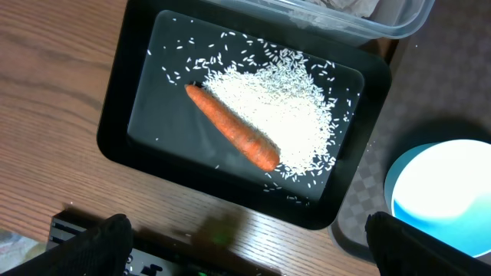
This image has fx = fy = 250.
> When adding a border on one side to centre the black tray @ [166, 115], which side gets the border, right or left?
left
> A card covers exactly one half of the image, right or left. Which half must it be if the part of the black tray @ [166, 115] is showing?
right
